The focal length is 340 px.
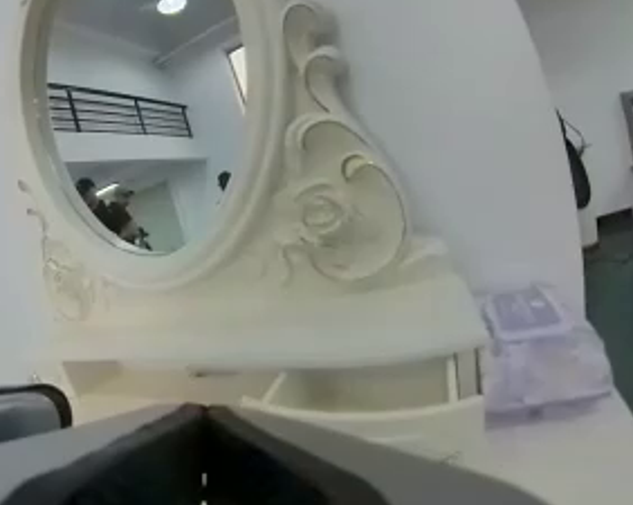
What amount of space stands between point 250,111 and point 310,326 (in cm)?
24.4

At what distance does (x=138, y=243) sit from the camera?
0.50 metres

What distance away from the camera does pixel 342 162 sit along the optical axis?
14.45 inches

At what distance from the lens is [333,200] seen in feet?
1.19

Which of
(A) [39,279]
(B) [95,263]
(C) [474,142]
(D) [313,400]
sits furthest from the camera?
(A) [39,279]

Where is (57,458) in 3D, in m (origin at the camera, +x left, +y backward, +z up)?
(0.050, -0.050, -0.045)

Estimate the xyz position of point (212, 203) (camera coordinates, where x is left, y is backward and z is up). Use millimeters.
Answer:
(141, -446, 68)

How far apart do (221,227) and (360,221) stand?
166 mm

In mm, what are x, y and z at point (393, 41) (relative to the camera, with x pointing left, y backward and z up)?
(-96, -347, 227)

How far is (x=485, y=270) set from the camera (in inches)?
15.23

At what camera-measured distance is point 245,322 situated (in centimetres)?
41.1

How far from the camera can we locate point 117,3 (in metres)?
0.41

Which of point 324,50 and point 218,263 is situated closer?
point 324,50

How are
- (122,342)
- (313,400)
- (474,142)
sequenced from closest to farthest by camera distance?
(313,400), (474,142), (122,342)

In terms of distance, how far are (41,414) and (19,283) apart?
82.0 centimetres

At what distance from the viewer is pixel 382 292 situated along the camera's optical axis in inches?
15.19

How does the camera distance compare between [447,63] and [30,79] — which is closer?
[447,63]

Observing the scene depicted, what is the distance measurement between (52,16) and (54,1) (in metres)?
0.03

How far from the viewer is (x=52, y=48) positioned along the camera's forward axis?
1.475 feet

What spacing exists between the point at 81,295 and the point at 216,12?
20.92 inches

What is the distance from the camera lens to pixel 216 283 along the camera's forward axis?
1.454 feet

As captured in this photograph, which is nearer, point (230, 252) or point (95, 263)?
point (230, 252)

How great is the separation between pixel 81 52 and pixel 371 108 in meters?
0.51
